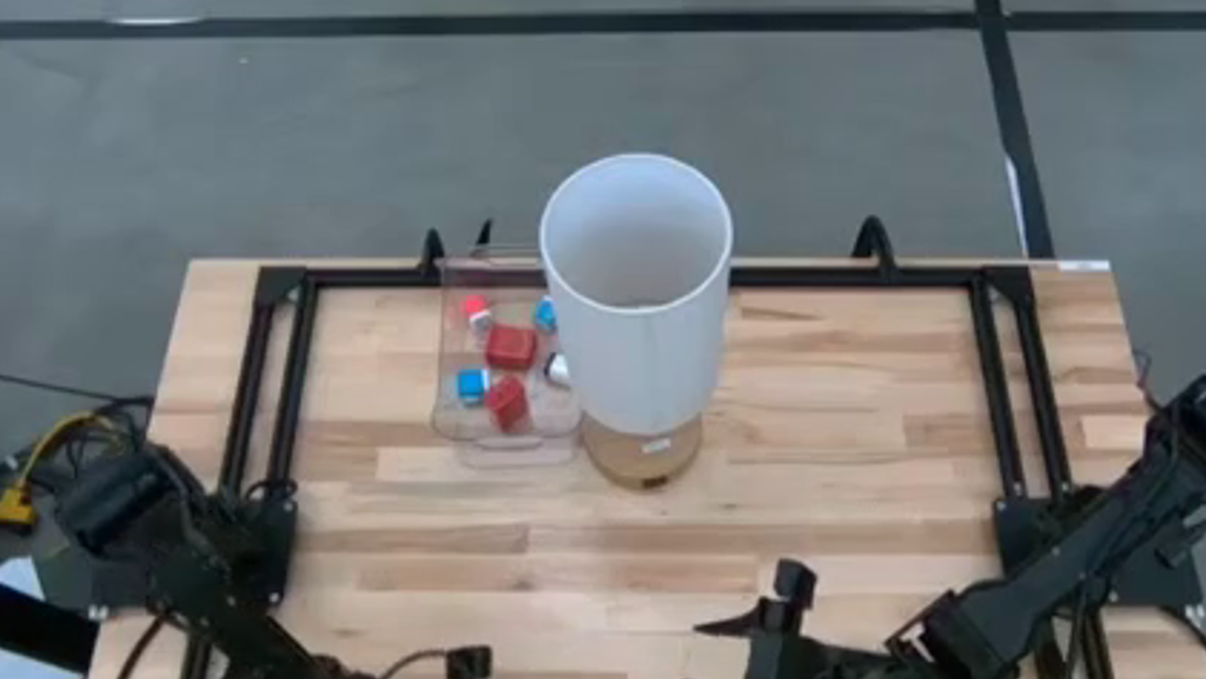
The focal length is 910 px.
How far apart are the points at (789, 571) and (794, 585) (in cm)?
1.2
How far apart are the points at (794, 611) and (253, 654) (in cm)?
43.0
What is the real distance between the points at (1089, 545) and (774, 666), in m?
0.239
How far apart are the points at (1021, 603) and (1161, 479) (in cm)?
12.8
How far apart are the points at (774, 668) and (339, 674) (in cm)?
35.3
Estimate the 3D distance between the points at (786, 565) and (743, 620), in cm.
6.2
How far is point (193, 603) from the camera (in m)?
0.649
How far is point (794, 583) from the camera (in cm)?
75.3
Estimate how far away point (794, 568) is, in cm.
75.6
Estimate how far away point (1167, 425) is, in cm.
65.6
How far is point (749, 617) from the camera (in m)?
0.769
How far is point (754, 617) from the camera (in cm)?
75.8
